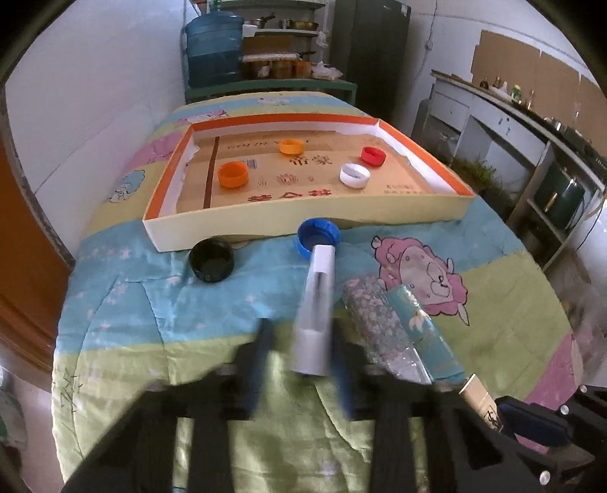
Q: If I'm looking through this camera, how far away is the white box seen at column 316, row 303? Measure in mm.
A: Approximately 119 mm
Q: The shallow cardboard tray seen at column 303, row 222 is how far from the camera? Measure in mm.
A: Approximately 162 mm
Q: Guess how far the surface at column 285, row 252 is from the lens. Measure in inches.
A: Approximately 6.4 in
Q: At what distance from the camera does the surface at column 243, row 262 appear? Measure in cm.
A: Approximately 15.6 cm
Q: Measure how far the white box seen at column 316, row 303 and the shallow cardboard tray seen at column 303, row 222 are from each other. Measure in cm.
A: Approximately 6.6 cm
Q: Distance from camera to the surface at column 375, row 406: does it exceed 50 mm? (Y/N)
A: Y
